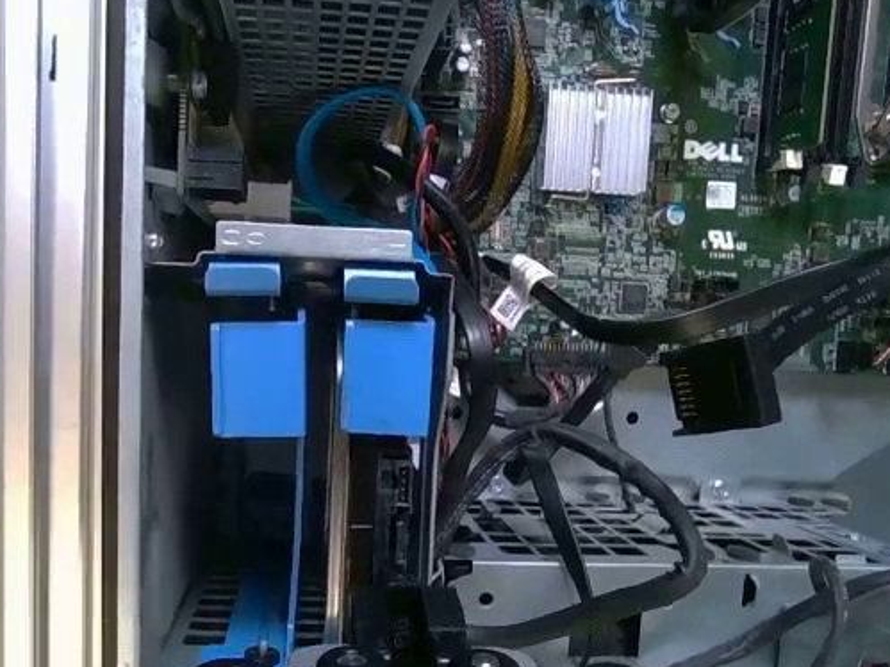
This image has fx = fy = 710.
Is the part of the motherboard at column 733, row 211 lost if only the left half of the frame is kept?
yes
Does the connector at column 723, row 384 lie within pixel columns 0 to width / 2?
no
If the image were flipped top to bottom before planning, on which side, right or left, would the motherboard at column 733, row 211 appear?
right
